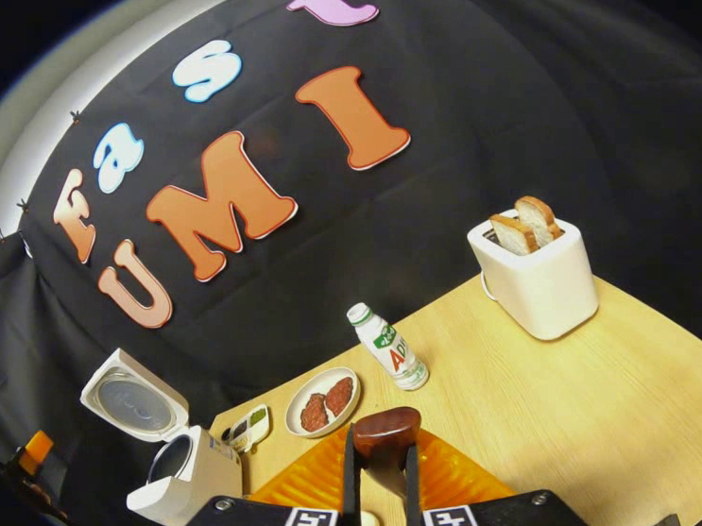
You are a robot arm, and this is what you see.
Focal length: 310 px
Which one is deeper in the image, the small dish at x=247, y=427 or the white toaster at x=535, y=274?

small dish

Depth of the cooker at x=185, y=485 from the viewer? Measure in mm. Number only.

312

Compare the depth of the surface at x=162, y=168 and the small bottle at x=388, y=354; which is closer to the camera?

small bottle at x=388, y=354

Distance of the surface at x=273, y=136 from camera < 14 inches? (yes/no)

No.

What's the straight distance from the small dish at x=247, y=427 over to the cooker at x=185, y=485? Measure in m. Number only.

0.361

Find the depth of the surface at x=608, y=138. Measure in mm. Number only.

465

